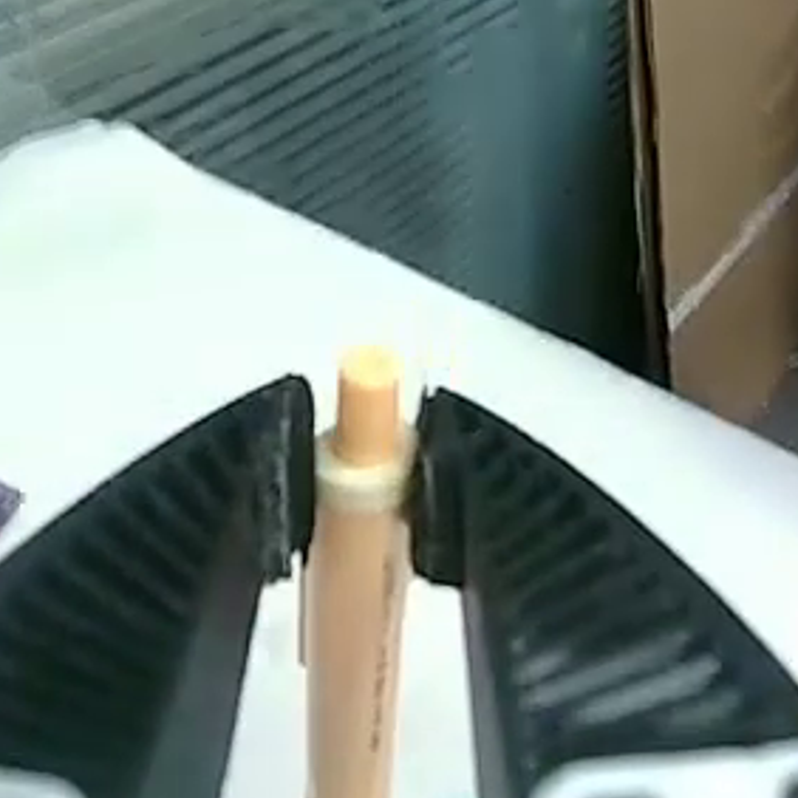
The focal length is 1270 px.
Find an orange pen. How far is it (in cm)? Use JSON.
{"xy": [357, 666], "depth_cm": 15.0}
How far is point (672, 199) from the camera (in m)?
1.307
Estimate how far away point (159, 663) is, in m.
0.092
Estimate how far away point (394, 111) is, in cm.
114.6
